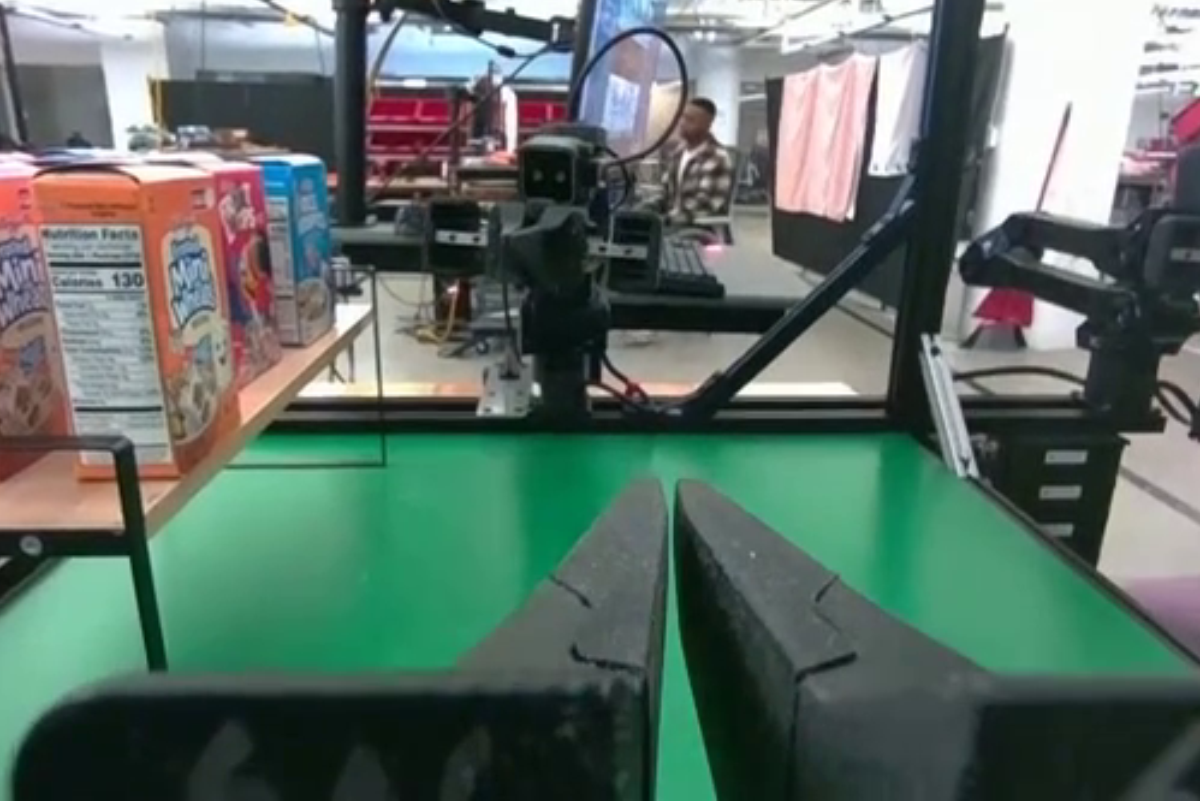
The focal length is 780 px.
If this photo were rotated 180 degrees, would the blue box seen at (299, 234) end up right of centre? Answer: yes
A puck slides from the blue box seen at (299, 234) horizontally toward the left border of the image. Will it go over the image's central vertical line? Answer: no
